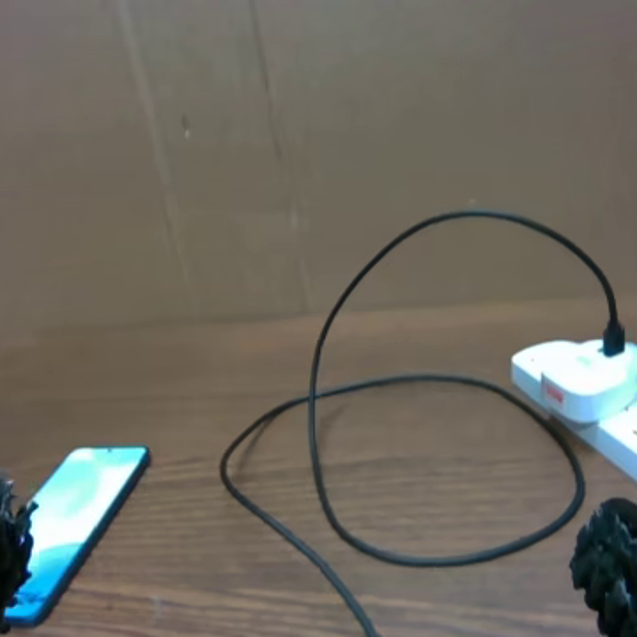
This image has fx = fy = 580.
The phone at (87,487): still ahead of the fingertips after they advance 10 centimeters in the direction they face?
yep
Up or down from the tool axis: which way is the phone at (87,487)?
The gripper should go down.
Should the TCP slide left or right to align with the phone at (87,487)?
It's left for the phone at (87,487).
